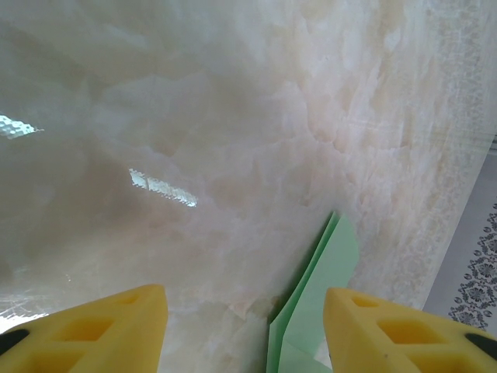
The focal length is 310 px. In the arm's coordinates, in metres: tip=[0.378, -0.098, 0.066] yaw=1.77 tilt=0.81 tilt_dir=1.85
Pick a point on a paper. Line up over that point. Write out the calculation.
Paper: pixel (296, 330)
Where the gripper would land: (157, 238)
Offset right in the picture: about 0.105 m
Offset up in the picture: about -0.130 m
Picture right, in the arm's axes = (cos(yaw), sin(yaw)) = (cos(1.77), sin(1.77)) = (-0.198, 0.980)
Picture up, in the arm's axes = (-sin(yaw), cos(yaw)) = (-0.980, -0.198)
Move = offset right * picture right + offset up * picture up = 0.105 * (-0.198, 0.980) + (-0.130) * (-0.980, -0.198) = (0.107, 0.129) m
Target = tip + move = (0.378, -0.098) + (0.107, 0.129) = (0.485, 0.031) m
Distance to move = sqrt(0.107^2 + 0.129^2) = 0.168 m
Lined up already (within 0.02 m)? 0.168 >= 0.02, so no
